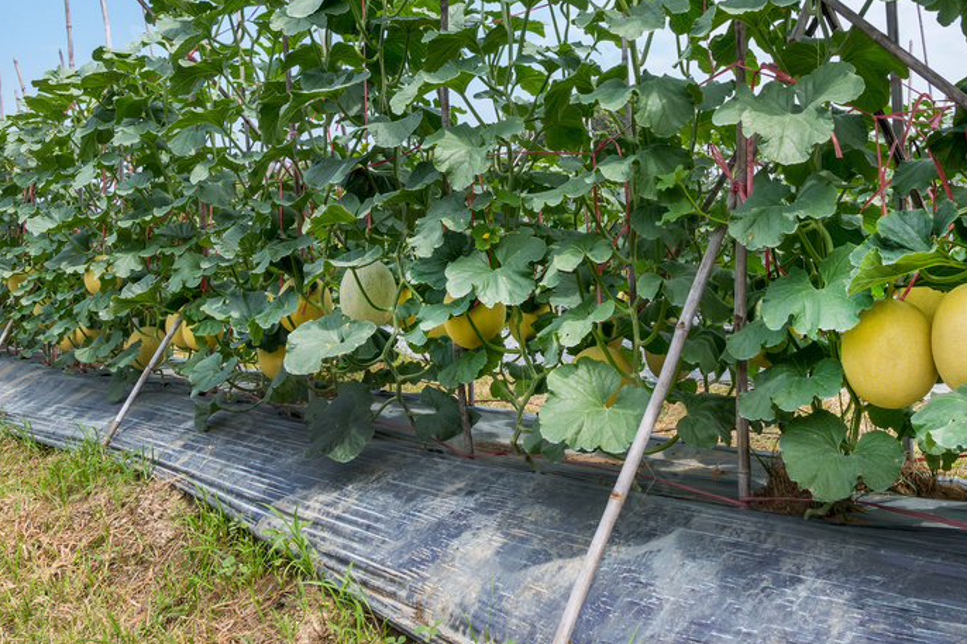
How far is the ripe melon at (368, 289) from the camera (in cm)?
207.6
